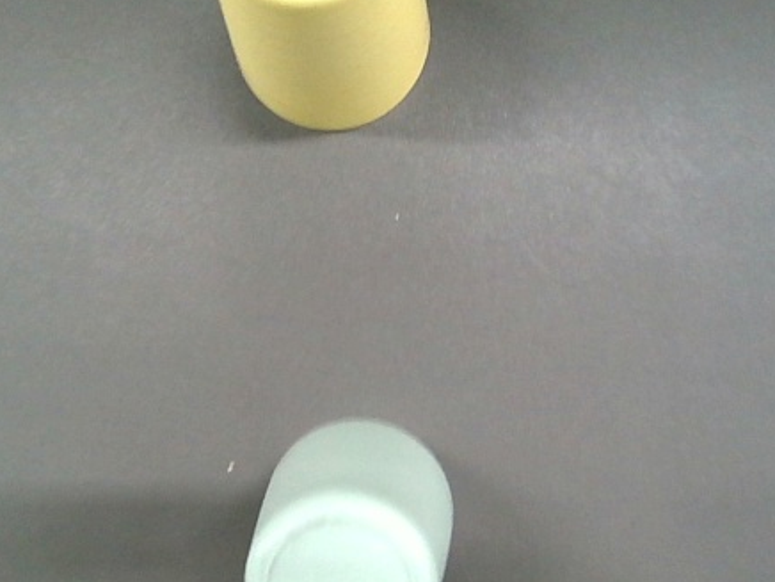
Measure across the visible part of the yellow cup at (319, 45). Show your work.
True span ≈ 7.1 cm
Edge pixels: (231, 45), (429, 45)
Span in the image = 429 - 231 = 198 px
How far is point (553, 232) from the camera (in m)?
0.272
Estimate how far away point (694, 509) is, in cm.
28.0
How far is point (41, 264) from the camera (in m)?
0.275
